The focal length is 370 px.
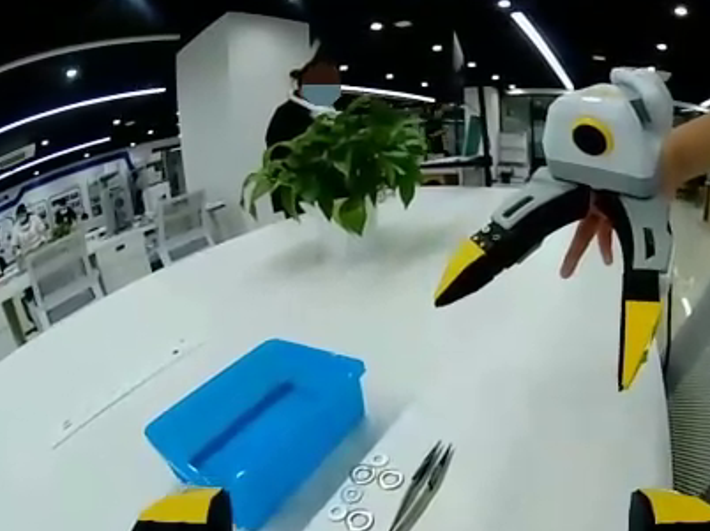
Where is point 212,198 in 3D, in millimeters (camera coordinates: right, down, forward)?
(-1372, -671, 3373)

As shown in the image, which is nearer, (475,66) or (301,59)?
(301,59)

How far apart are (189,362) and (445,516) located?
1.256ft

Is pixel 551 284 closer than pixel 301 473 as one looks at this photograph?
No

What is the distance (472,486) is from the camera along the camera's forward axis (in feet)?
0.704

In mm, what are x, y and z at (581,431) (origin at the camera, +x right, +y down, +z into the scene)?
(180, 130, 236)

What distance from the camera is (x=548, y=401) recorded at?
28.1 centimetres

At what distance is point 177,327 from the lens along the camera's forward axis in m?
0.576

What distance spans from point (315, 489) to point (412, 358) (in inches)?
7.45

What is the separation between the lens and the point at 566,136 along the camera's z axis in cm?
19.4

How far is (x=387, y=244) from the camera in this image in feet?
2.819

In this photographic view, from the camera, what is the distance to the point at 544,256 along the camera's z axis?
0.663m

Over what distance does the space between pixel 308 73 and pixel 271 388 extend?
1690 mm

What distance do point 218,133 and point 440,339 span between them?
10.894 ft

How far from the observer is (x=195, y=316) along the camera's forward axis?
609 millimetres

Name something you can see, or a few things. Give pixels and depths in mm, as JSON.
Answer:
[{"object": "tweezers", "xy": [412, 505], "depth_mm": 209}]

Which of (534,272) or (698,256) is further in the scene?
(698,256)

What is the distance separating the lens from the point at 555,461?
216mm
